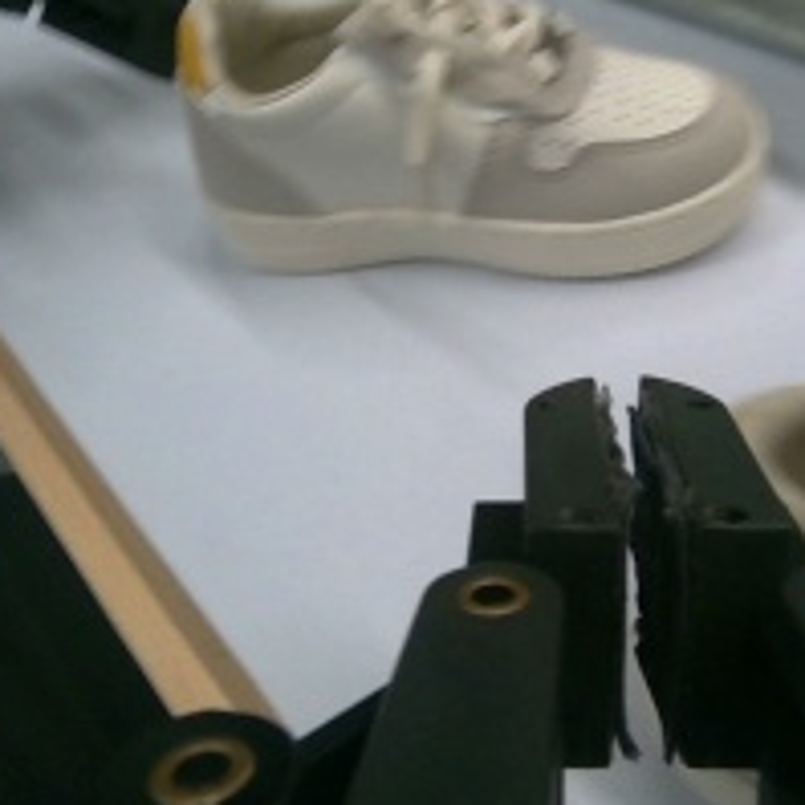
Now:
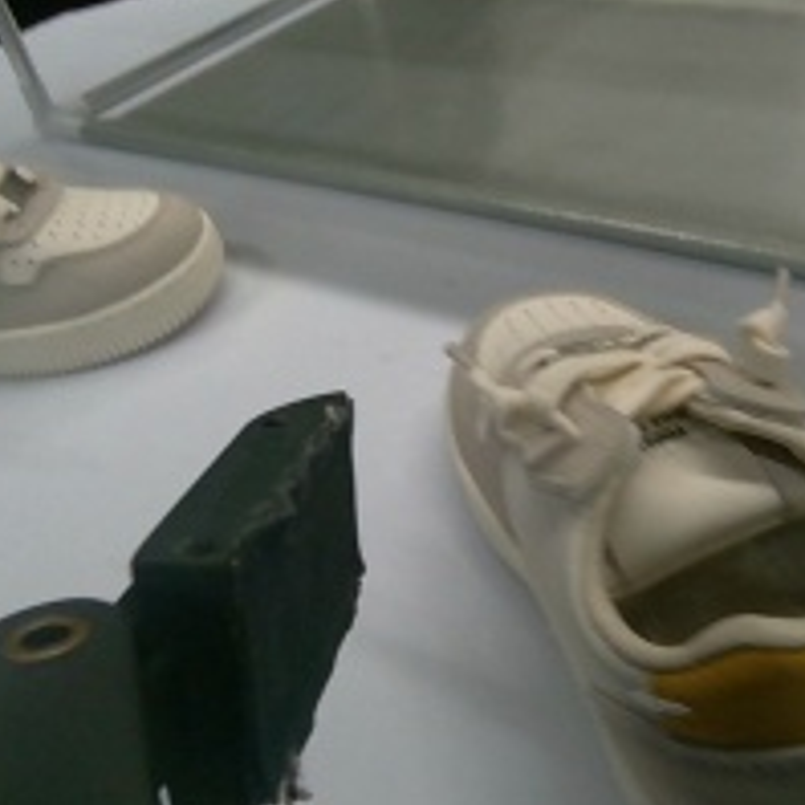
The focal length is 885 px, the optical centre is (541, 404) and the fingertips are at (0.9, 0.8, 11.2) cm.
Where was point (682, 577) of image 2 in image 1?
out of view
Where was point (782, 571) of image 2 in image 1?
out of view
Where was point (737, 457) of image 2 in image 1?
out of view
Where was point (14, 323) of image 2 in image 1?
[526, 213]
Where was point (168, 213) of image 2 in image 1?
[726, 105]
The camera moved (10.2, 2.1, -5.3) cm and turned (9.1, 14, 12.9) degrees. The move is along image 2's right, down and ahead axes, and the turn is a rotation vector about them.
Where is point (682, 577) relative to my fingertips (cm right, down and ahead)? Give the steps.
Same point in image 1: out of view, so can't triangulate
Depth by eye: about 16.5 cm
Right of the camera = (x - centre x) * depth / focal length = (682 - 541) * 16.5 / 885 = 2.6 cm
Down from the camera = (y - centre y) * depth / focal length = (577 - 404) * 16.5 / 885 = 3.2 cm
From the fingertips = (right, down, depth) - fingertips = (2.6, 3.2, 16.5) - (0.9, 0.8, 11.2) = (1.7, 2.4, 5.3) cm
Between the fingers? no
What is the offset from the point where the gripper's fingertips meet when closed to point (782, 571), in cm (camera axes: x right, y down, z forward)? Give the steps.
Same point in image 1: out of view, so can't triangulate
Depth by eye: about 16.5 cm
Right of the camera = (x - centre x) * depth / focal length = (782 - 541) * 16.5 / 885 = 4.5 cm
Down from the camera = (y - centre y) * depth / focal length = (571 - 404) * 16.5 / 885 = 3.1 cm
From the fingertips = (right, down, depth) - fingertips = (4.5, 3.1, 16.5) - (0.9, 0.8, 11.2) = (3.6, 2.3, 5.3) cm
Between the fingers? no
